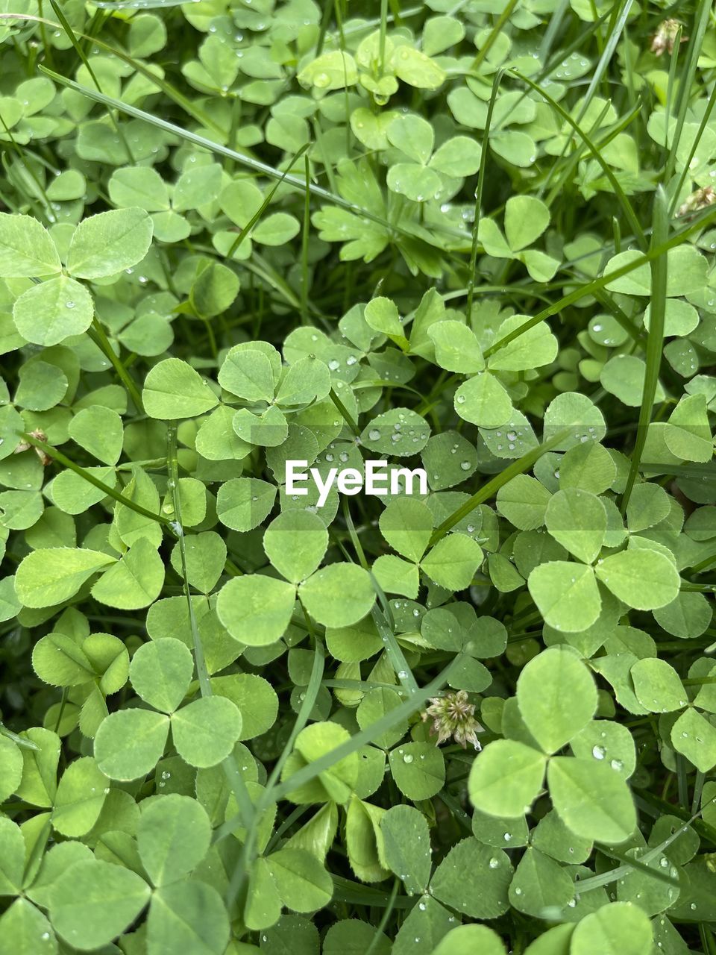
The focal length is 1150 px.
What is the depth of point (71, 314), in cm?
23.0
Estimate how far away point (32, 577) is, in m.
0.23
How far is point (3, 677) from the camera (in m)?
0.25
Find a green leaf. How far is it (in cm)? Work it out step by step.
Pixel: (556, 697)
Edge pixels: (554, 752), (558, 647)
Apparent size = sqrt((558 - 554)^2 + (752 - 647)^2) = 105 px
Physical size: about 1.8 cm
Depth = focal length * physical size / apparent size = 1150 * 1.8 / 105 = 19.7 cm
